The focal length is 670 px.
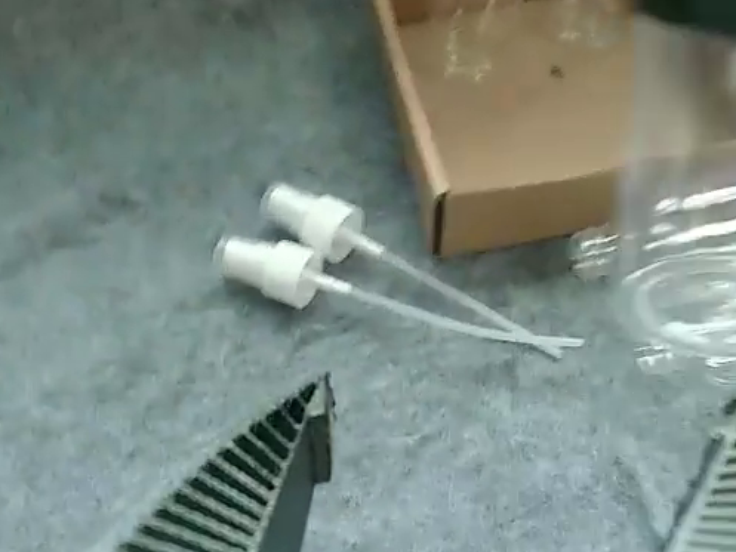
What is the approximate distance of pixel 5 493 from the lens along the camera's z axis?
239mm

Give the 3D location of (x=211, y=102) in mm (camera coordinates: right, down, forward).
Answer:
(-79, -87, 338)

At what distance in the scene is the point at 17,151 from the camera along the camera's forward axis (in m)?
0.329

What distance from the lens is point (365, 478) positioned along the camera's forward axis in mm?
233

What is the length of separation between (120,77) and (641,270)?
0.272m

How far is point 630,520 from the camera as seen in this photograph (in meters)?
0.220

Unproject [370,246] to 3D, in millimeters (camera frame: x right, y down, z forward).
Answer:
(1, -12, 271)

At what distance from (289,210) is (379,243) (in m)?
0.041

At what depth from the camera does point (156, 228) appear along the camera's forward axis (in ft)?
0.978

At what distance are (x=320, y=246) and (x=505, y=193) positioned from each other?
0.076 metres

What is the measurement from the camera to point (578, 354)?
0.830 feet

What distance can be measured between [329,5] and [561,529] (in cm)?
28.8

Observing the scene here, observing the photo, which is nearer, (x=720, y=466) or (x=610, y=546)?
(x=720, y=466)

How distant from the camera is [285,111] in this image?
1.086 feet

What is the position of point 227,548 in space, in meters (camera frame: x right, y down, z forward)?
(-0.018, 0.035, 0.084)

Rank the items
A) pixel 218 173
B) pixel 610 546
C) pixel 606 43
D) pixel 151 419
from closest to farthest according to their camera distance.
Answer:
pixel 610 546 → pixel 151 419 → pixel 218 173 → pixel 606 43

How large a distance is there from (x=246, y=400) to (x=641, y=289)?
0.160 meters

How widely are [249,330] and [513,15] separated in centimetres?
21.6

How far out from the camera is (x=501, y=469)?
23.2cm

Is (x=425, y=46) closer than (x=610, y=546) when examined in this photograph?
No

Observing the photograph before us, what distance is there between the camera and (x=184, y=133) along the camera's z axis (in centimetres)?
32.8

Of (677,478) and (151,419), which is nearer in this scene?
(677,478)

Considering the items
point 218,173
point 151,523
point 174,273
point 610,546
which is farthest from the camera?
point 218,173
